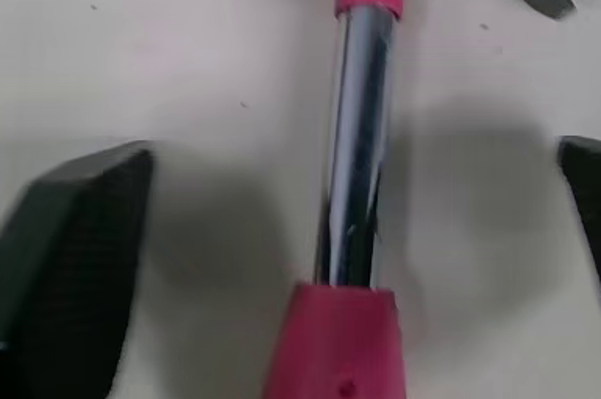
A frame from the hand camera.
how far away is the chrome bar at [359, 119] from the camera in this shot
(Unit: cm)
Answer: 9.5 cm
